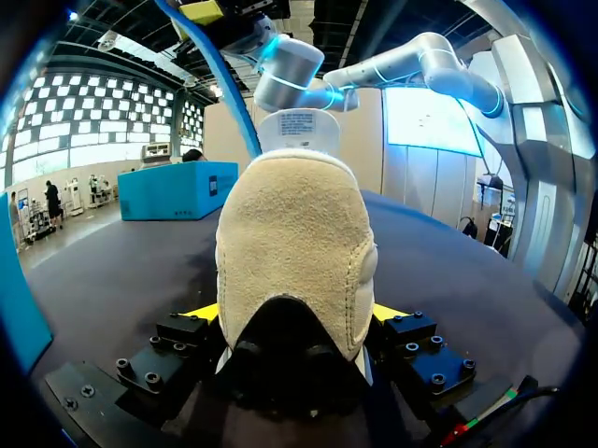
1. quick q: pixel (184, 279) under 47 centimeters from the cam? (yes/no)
Yes
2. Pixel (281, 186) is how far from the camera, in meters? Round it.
~0.07 meters
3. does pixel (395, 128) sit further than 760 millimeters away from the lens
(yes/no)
Yes
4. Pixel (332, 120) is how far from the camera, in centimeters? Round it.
~16 centimeters
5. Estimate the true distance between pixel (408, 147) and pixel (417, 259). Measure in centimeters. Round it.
~210 centimeters
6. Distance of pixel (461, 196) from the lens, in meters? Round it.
~1.95 meters
